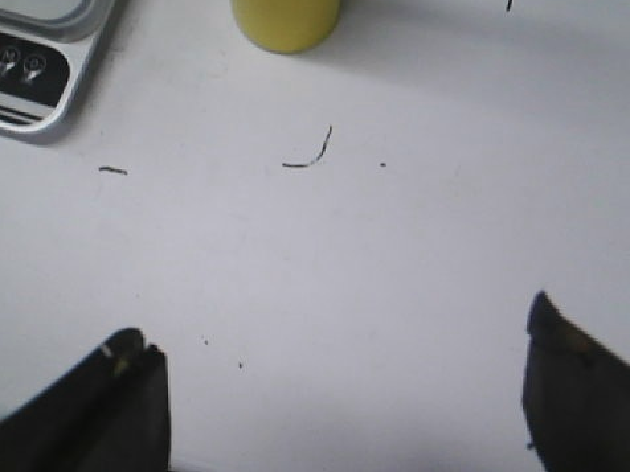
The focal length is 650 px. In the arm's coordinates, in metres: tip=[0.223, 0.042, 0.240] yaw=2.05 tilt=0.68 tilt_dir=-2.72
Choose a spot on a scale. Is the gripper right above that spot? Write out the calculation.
Scale: at (11, 5)
Spot straight below the gripper: (326, 395)
Gap right in the picture: about -0.160 m
Gap up in the picture: about 0.195 m
Picture right, in the arm's axes = (cos(yaw), sin(yaw)) = (cos(2.05), sin(2.05)) = (-0.461, 0.887)
Picture up, in the arm's axes = (-sin(yaw), cos(yaw)) = (-0.887, -0.461)
Move = gap right * picture right + gap up * picture up = -0.160 * (-0.461, 0.887) + 0.195 * (-0.887, -0.461) = (-0.099, -0.232) m
Target = tip + move = (0.223, 0.042) + (-0.099, -0.232) = (0.124, -0.190) m
Distance to move = sqrt((-0.099)^2 + (-0.232)^2) = 0.252 m
Lined up (within 0.02 m)? 0.252 >= 0.02, so no
